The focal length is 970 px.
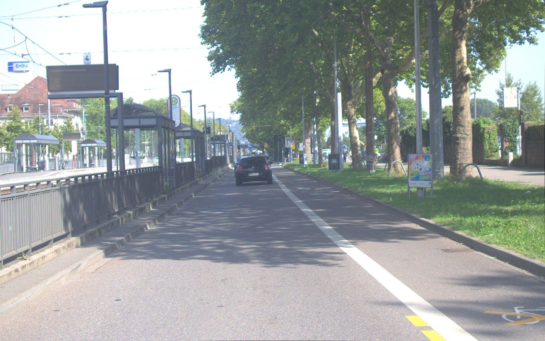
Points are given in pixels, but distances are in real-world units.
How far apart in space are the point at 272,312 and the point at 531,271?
428 cm

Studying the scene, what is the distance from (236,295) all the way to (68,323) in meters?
2.24

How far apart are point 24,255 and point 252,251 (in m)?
4.39

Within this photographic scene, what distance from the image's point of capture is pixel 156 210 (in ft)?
83.3

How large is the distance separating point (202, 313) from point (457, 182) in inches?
896

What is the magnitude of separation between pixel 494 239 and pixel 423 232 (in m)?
3.01

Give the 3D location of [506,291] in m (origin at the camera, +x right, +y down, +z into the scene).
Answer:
(2.56, 1.34, 10.54)

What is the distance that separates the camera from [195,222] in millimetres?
22874

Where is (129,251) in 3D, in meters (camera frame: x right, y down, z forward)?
(-2.32, 1.38, 16.03)

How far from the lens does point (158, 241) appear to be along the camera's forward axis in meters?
17.9

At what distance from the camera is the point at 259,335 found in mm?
8267

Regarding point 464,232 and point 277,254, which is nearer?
point 277,254

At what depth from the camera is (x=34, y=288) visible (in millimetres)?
10656

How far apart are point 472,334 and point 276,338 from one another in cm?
167

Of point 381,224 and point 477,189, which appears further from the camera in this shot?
point 477,189

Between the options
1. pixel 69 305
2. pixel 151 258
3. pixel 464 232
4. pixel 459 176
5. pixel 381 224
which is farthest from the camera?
pixel 459 176

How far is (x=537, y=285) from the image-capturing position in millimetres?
11025

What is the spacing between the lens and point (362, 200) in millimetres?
28944

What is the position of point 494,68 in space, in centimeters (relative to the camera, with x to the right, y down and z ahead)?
(1426, -621, 6201)

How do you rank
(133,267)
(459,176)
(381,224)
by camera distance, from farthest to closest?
(459,176) → (381,224) → (133,267)

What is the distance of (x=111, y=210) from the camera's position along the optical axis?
18808 millimetres

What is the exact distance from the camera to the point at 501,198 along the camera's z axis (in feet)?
81.5

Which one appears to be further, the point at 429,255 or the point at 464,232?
the point at 464,232
